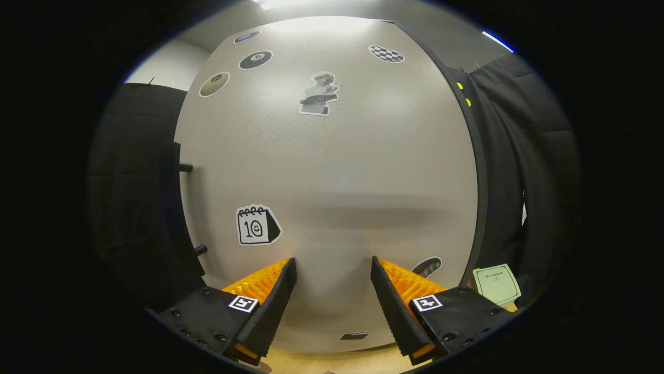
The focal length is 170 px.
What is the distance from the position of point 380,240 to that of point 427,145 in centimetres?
12.2

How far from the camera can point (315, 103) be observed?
14.1 cm

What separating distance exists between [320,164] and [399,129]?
91mm

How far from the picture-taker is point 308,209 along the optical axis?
0.451 feet

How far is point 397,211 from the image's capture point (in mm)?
145

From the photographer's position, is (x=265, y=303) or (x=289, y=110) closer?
(x=265, y=303)

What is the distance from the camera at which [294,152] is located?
0.451 ft

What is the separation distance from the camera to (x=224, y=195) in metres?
0.13

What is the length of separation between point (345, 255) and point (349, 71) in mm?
228

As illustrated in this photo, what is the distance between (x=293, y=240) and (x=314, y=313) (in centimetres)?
10.5

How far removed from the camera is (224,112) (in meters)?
0.13

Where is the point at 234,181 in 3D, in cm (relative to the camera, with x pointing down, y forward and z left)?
(-1.0, 13.1, 8.9)

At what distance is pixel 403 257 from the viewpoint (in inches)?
5.66

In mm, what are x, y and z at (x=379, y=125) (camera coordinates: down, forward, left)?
(-72, 146, -45)

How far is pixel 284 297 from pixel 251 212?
0.282 feet

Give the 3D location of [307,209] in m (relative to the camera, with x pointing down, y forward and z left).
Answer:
(0.017, 0.137, 0.022)

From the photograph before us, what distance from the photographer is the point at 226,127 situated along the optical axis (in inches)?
5.15

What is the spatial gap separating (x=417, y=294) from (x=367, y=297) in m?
0.09

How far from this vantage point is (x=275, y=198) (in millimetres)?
135

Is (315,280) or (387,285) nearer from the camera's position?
(387,285)
